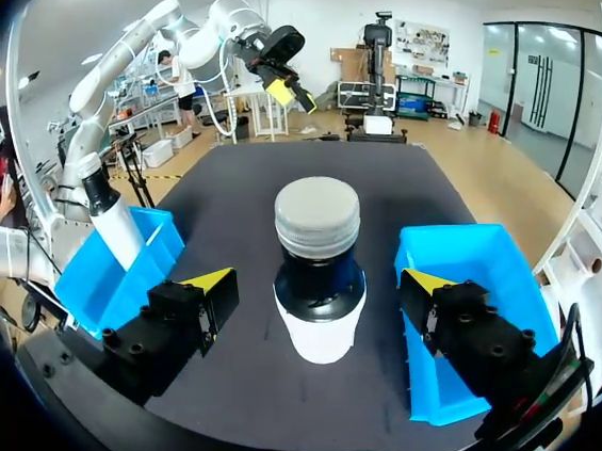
**Question:** Could you tell me the width of the cap at column 315, row 208?
1) 3.6 centimeters 2) 13.4 centimeters 3) 25.7 centimeters 4) 7.0 centimeters
**Answer:** 1

